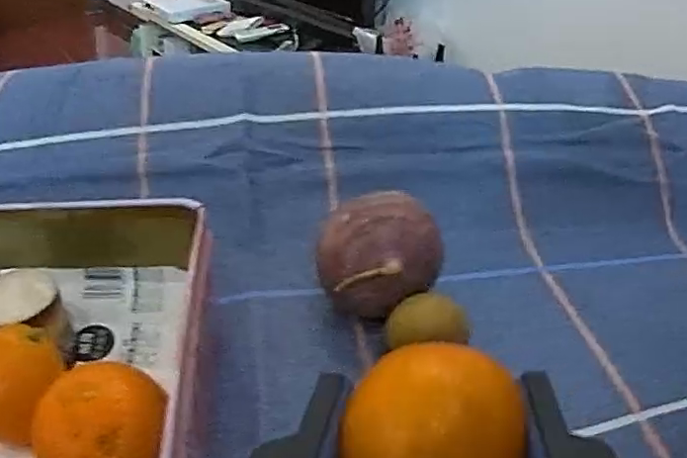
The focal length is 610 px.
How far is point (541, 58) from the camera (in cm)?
129.4
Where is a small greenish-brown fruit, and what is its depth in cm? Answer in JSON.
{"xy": [429, 319], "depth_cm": 21.1}
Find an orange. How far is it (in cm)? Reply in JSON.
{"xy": [435, 420], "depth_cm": 9.5}
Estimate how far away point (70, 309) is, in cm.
21.1
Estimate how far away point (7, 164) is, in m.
0.240
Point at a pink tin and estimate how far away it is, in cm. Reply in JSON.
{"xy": [128, 237], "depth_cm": 21.3}
